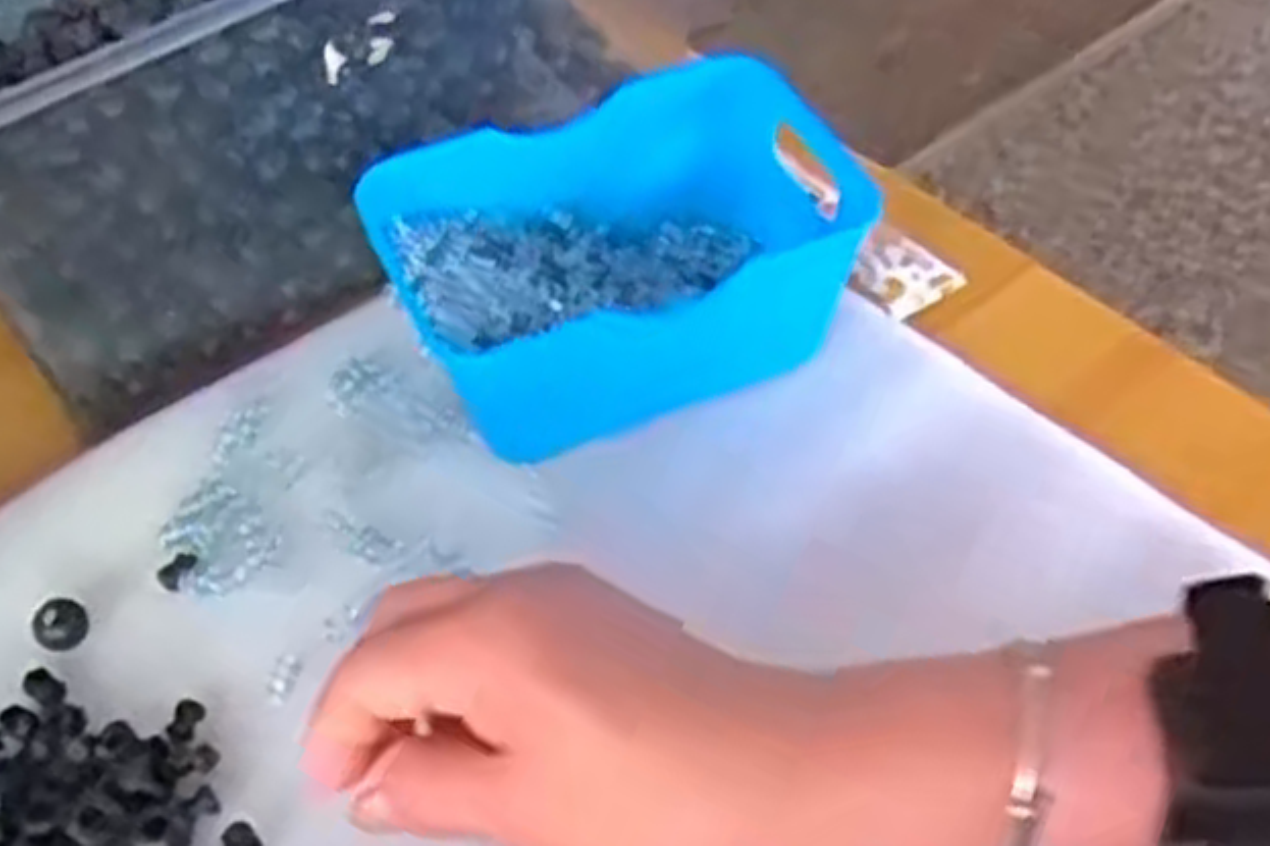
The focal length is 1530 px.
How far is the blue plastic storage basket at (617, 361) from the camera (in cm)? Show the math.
Edge pixels: (420, 342), (877, 181)
Real span ~ 16.1 cm
Apparent span = sqrt((877 - 420)**2 + (342 - 181)**2) = 485 px
Distance from the camera = focal length * real span / apparent span = 1530 * 16.1 / 485 = 50.8 cm
